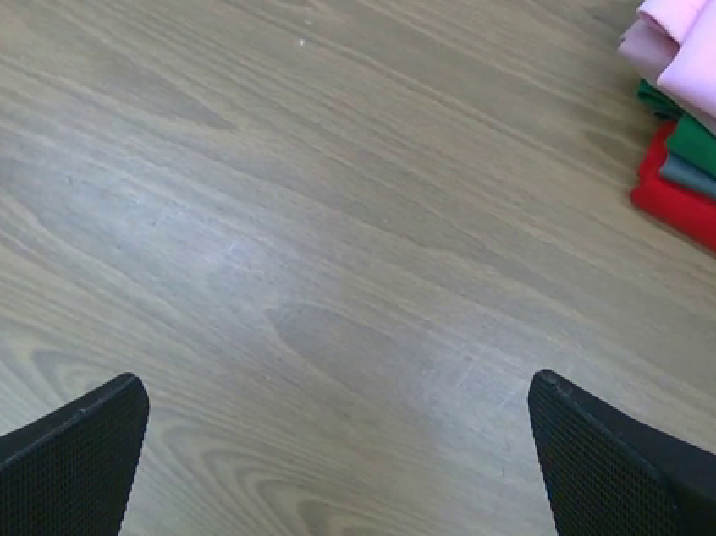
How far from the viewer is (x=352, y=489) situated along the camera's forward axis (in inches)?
11.05

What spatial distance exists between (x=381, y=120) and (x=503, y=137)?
5.7 cm

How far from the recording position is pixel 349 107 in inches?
12.49

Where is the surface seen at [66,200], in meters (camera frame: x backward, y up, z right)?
(-0.311, 0.031, -0.136)

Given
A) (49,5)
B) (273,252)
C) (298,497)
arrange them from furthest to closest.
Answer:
(49,5), (273,252), (298,497)

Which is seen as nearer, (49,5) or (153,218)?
(153,218)

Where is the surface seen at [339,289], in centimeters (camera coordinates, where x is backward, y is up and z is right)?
(-29.9, -1.0, -0.8)

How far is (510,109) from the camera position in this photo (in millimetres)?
315

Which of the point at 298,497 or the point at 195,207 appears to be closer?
the point at 298,497

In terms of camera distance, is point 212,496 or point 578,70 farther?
point 578,70

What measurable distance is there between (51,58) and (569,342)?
0.280 metres

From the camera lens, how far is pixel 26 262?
1.002ft

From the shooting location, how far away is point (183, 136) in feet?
1.038

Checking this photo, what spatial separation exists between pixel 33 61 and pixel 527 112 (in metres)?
0.239

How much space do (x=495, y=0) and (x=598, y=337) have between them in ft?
0.553

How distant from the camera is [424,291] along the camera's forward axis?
298 mm

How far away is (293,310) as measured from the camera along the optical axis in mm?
297

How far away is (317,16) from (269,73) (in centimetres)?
3.7

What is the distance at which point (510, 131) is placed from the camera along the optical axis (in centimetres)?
31.2

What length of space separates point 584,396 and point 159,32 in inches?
11.16

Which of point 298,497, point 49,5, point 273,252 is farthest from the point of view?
point 49,5

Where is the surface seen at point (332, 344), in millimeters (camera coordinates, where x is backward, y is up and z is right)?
(-294, -34, -11)

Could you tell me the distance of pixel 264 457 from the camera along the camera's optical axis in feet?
0.933
